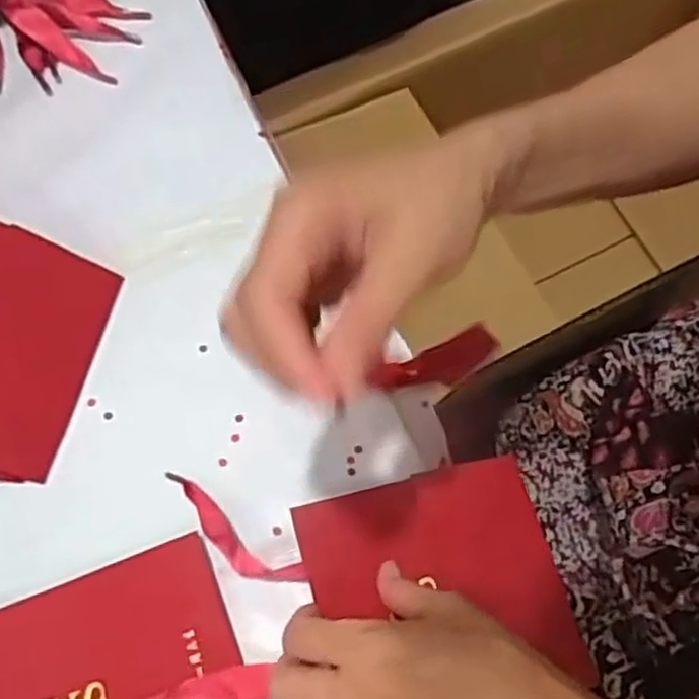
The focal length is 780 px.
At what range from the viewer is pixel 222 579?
43.2 centimetres

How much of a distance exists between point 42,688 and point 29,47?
43.9 centimetres

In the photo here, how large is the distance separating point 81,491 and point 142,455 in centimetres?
4.0

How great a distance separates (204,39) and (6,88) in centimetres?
14.3

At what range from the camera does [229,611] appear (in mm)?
422

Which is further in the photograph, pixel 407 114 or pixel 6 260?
pixel 407 114

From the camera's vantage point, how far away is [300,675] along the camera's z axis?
353 millimetres

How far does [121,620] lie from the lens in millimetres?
428

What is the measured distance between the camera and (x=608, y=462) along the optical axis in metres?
0.482

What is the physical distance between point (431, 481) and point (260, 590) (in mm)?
114

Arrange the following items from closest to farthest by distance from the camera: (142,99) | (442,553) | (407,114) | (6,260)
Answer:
(442,553) < (6,260) < (142,99) < (407,114)

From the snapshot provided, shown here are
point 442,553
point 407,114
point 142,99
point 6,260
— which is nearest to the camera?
point 442,553

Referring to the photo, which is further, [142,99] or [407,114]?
[407,114]

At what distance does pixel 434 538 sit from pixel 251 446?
12.5cm

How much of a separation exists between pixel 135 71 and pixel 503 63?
45.3 centimetres

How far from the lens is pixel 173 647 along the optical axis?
0.417m

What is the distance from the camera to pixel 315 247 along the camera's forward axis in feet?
0.914

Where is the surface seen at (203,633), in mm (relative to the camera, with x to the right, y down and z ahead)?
(-78, 155, 418)

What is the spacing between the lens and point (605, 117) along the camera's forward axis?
363 millimetres

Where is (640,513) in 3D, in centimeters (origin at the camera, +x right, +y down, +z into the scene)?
(17.0, 9.6, 43.1)

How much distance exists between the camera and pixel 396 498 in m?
0.439

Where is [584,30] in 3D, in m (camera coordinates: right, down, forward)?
(0.268, -0.354, 0.898)
